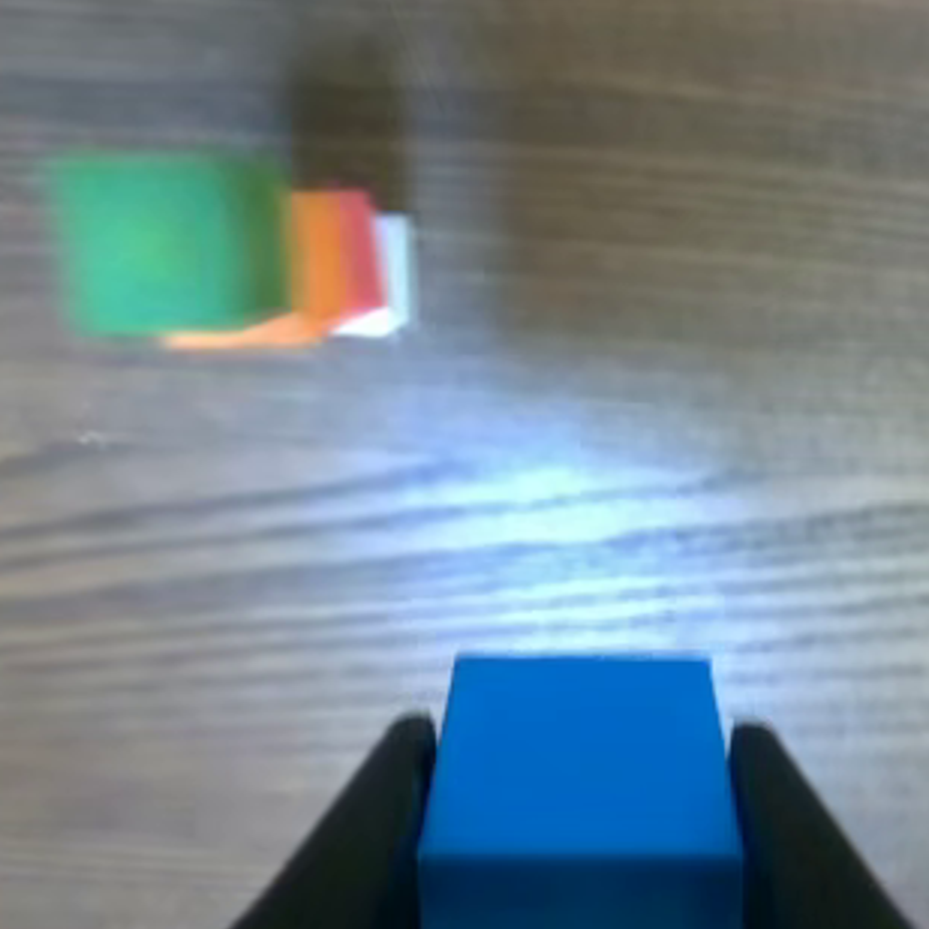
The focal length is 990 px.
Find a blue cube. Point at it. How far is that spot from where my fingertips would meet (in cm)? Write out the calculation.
Where the fingertips would meet: at (578, 775), depth ≈ 9.9 cm
Blue cube: at (575, 834), depth ≈ 8.0 cm
Ahead = object depth - fingertip depth = 8.0 - 9.9 = -1.9 cm
Right of the fingertips ≈ 0.0 cm
Down from the fingertips ≈ -0.1 cm
Straight-line distance = √(ahead² + right² + down²) = √((-1.9)² + 0.0² + (-0.1)²) = 1.9 cm
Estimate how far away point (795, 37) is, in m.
0.229
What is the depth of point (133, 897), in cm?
29.7
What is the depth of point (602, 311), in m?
0.246
